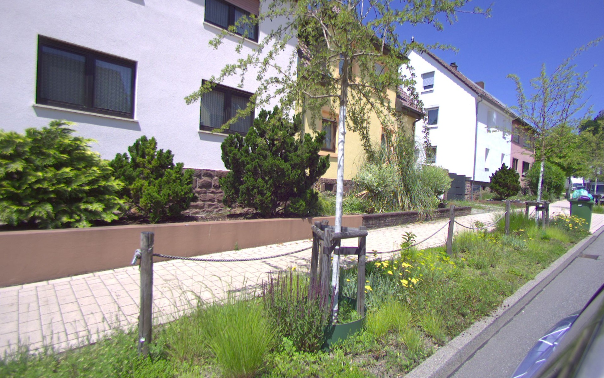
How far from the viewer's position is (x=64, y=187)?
14.4ft

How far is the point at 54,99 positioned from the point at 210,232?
4311 millimetres

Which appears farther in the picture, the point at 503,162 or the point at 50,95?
the point at 503,162

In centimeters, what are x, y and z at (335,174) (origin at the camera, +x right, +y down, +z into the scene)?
(143, -40, 1199)

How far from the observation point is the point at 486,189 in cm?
2090

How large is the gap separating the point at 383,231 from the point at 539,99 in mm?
5536

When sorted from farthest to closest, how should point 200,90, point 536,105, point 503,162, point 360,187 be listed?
point 503,162, point 360,187, point 536,105, point 200,90

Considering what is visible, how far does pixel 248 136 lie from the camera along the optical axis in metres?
7.09

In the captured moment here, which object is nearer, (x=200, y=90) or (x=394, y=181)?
(x=200, y=90)

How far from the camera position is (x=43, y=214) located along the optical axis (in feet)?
13.7

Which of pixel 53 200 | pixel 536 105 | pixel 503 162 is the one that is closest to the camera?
pixel 53 200

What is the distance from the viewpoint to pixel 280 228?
253 inches

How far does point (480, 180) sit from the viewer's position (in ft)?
72.6

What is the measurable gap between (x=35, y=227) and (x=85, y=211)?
2.18ft

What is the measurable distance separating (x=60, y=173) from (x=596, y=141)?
25.3 meters

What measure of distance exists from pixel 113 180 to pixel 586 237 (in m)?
11.6

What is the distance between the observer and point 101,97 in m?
7.10

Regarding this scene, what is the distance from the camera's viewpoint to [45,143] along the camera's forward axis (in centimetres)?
476

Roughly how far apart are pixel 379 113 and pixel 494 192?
23.9 meters

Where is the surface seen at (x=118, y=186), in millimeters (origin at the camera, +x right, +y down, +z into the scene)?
(-2988, 15, 5206)

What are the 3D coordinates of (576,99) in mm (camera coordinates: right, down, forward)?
(7275, -2159, 8165)

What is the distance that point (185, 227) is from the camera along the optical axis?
16.9ft

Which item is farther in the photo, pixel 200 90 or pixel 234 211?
pixel 234 211
